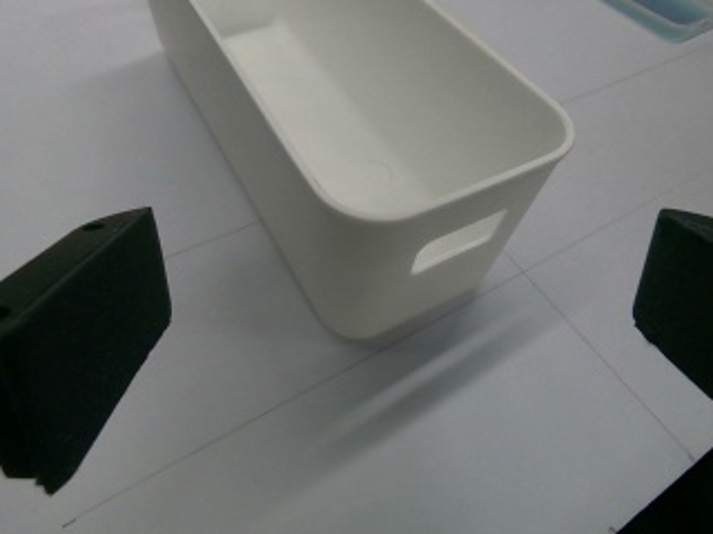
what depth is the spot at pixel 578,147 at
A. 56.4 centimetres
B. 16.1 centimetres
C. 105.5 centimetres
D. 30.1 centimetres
D. 30.1 centimetres

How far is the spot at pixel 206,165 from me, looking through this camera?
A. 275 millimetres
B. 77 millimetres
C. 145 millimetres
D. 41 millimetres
A. 275 millimetres

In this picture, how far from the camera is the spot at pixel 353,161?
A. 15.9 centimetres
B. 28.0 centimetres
B. 28.0 centimetres

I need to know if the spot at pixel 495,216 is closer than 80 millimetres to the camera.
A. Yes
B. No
B. No

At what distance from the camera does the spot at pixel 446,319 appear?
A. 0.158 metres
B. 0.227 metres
B. 0.227 metres

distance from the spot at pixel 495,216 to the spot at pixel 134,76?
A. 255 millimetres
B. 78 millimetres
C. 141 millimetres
A. 255 millimetres

